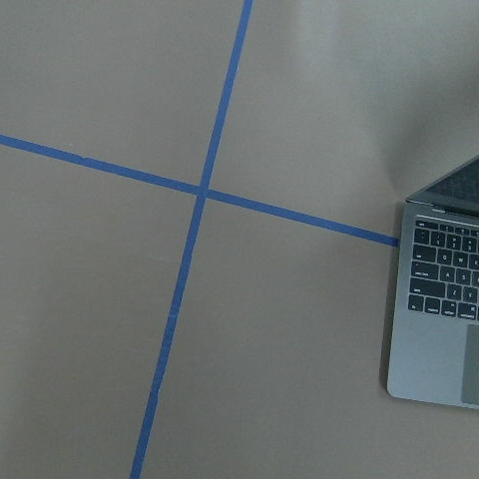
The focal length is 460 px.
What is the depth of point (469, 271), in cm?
51.4
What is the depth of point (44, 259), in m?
0.478
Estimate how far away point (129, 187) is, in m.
0.495
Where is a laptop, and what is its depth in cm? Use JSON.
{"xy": [441, 336], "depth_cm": 50.3}
